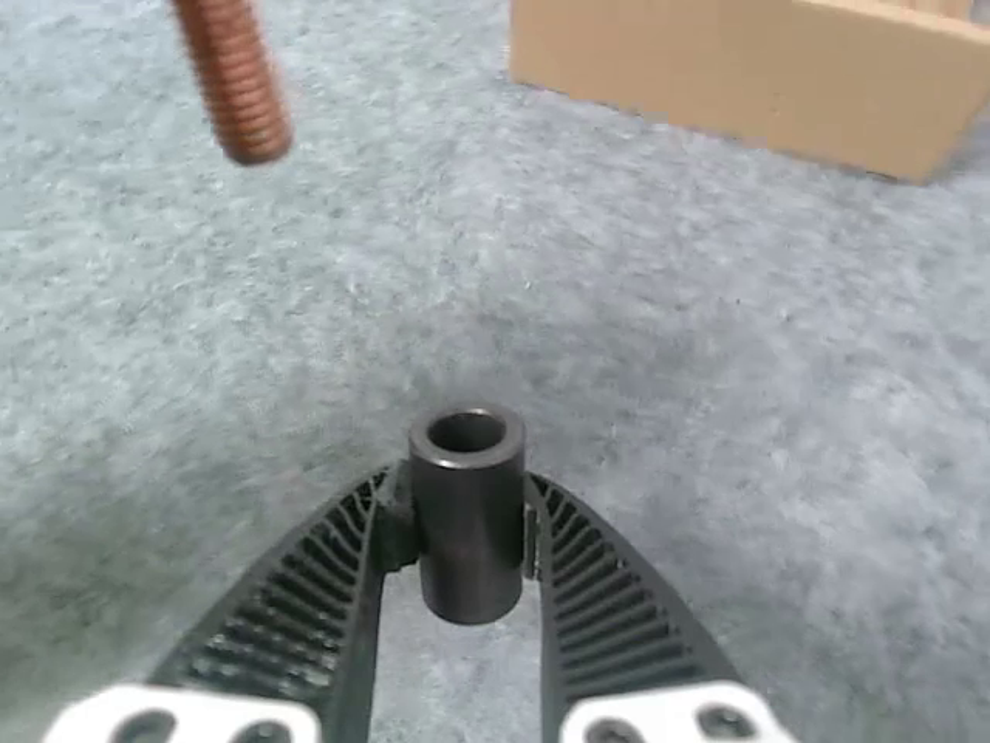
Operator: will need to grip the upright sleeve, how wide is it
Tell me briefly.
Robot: Approximately 26 millimetres.
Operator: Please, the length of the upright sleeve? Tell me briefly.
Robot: Around 40 millimetres long.
